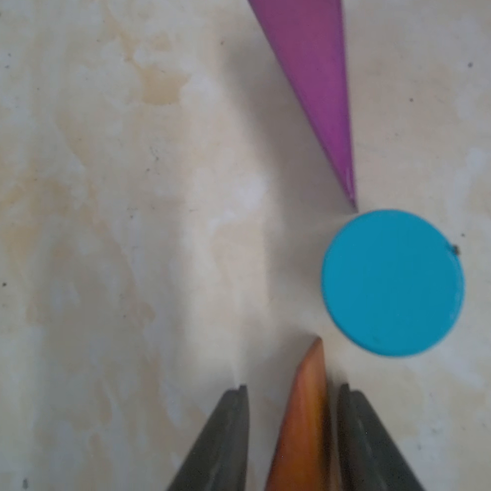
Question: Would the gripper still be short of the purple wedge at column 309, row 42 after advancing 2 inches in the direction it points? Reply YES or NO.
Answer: NO

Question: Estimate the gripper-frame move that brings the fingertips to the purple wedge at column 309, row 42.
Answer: Right: 0.3 inches, up: 3.4 inches, forward: 1.0 inches

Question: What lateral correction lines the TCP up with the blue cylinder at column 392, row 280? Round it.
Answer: Right: 1 inch

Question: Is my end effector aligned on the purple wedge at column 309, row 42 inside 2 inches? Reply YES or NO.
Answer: NO

